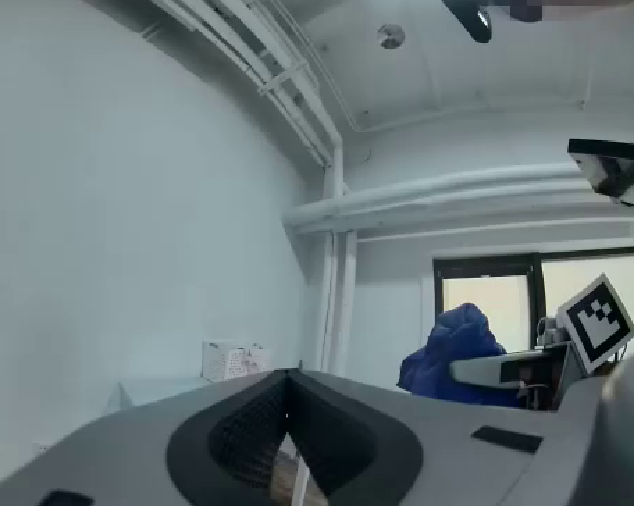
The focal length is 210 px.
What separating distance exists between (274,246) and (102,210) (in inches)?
48.03

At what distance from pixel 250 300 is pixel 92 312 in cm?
96.5

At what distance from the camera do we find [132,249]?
0.75 metres

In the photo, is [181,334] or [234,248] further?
[234,248]

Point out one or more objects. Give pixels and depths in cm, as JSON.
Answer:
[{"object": "cloth", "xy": [459, 353], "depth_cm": 19.3}]

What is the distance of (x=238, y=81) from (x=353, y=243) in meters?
1.75

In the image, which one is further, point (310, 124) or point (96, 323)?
point (310, 124)

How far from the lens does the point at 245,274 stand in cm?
138.1

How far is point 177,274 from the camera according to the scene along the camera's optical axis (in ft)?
3.10

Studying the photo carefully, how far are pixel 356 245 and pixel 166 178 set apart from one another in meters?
1.48

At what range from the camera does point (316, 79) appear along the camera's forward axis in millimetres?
1497

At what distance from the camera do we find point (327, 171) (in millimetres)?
2074

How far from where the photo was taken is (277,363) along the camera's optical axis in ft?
5.14

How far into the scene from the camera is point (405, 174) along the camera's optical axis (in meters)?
1.85

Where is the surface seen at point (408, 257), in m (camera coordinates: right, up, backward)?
(0.779, -0.036, -1.761)

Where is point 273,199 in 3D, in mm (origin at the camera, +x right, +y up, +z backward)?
(-366, 462, -1741)

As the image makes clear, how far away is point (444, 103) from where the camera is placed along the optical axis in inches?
72.98

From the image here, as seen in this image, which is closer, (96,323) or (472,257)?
(96,323)
